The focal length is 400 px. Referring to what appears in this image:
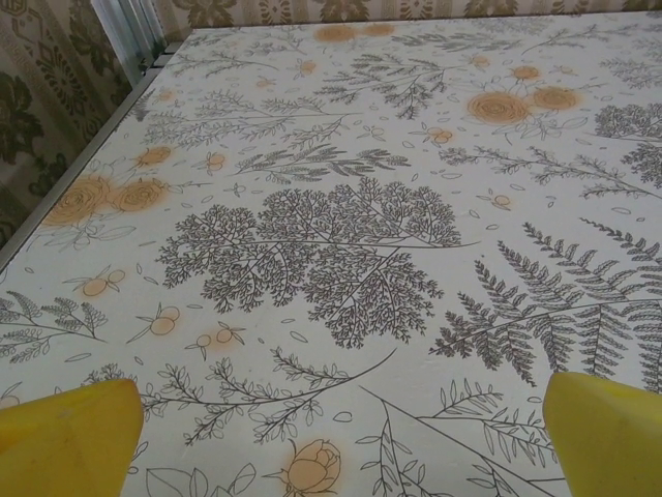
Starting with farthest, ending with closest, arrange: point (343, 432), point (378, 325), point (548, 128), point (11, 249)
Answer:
point (548, 128) → point (11, 249) → point (378, 325) → point (343, 432)

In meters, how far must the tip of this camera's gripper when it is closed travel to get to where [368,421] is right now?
0.065

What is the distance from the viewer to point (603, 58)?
30.8 cm

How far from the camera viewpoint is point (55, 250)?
0.222 meters

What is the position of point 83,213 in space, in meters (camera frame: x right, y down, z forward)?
(-0.151, -0.021, 0.240)

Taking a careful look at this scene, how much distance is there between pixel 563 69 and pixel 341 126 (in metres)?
0.178

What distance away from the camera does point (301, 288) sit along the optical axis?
19.2 centimetres

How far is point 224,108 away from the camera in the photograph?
1.001 ft

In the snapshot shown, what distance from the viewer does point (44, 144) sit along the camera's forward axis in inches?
12.98

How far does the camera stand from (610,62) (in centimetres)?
30.4

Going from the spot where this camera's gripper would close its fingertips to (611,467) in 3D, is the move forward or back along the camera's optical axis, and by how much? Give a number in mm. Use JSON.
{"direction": "back", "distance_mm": 22}

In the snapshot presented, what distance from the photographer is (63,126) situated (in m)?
0.348

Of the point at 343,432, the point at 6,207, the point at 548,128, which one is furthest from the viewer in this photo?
the point at 6,207

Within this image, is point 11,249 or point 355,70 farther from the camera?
point 355,70

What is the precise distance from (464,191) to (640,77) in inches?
7.21

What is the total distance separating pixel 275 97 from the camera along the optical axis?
308 mm

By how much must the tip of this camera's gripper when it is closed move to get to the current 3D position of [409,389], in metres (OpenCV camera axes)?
(0.027, 0.021, 0.063)

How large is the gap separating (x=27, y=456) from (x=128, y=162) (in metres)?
0.244

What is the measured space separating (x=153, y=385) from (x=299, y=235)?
0.098m

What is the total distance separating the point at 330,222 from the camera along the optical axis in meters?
0.219

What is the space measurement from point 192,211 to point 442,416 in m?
0.170

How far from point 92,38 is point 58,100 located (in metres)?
0.082

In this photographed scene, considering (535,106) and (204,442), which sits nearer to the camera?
(204,442)

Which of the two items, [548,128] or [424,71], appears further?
[424,71]

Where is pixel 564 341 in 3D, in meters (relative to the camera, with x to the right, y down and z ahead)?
(0.095, 0.038, 0.164)

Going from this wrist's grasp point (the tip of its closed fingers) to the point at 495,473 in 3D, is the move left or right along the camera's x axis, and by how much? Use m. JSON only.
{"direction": "right", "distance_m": 0.053}

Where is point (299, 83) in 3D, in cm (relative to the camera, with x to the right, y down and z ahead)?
(-2.8, -13.2, 32.0)
